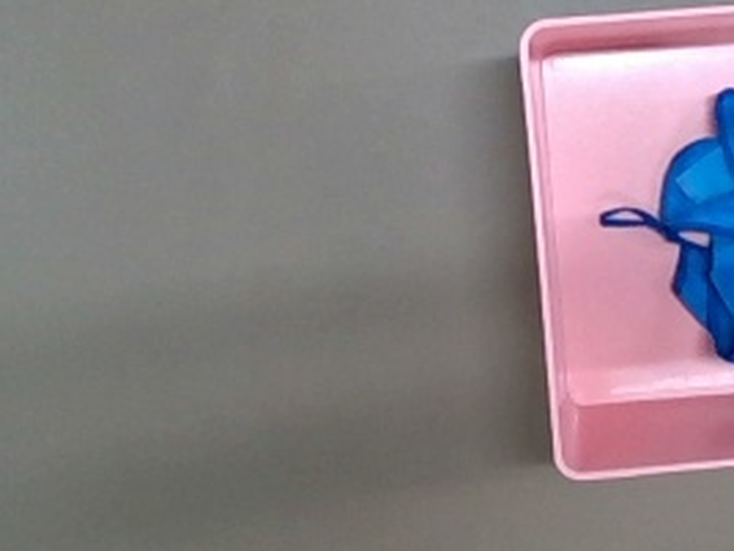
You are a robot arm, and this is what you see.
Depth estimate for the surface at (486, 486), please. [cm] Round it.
Somewhere near 67 centimeters.
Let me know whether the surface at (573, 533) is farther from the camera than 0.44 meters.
yep
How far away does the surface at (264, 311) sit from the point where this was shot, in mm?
Close to 672 millimeters.
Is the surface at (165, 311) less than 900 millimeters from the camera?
yep
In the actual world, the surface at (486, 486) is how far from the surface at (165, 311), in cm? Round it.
They're about 23 centimeters apart.
